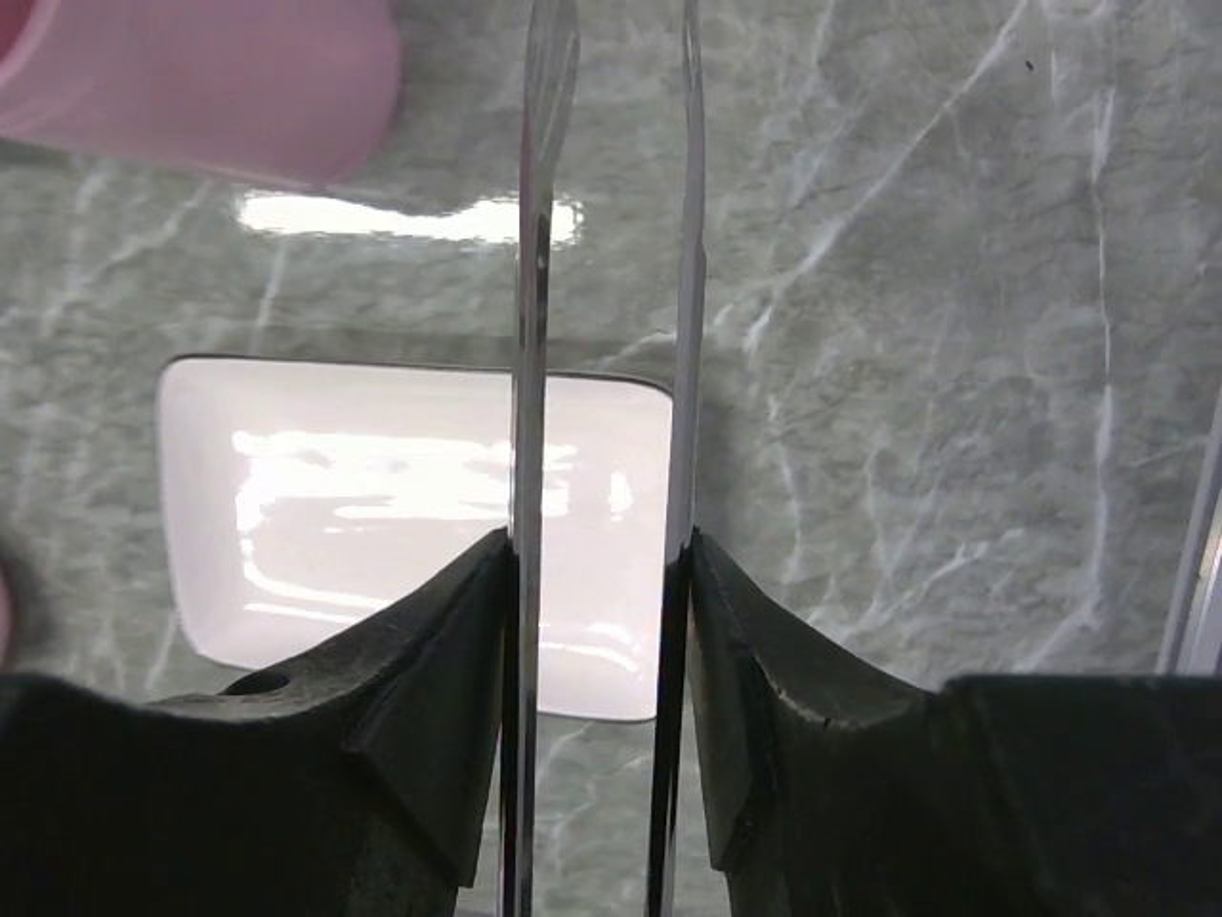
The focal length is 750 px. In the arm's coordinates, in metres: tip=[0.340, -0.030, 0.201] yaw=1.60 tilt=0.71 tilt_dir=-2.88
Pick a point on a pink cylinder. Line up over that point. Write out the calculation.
Pink cylinder: pixel (264, 90)
Going straight down, the gripper lands at: (700, 419)
Gap right in the picture ~ -0.139 m
Gap up in the picture ~ 0.119 m
Picture right, in the arm's axes = (cos(yaw), sin(yaw)) = (cos(1.60), sin(1.60)) = (-0.029, 1.000)
Picture up, in the arm's axes = (-sin(yaw), cos(yaw)) = (-1.000, -0.029)
Move = gap right * picture right + gap up * picture up = -0.139 * (-0.029, 1.000) + 0.119 * (-1.000, -0.029) = (-0.115, -0.142) m
Goal = tip + move = (0.340, -0.030) + (-0.115, -0.142) = (0.225, -0.172) m
Distance to move = sqrt((-0.115)**2 + (-0.142)**2) = 0.183 m
Lined up before the move (within 0.02 m)? 0.183 >= 0.02, so no
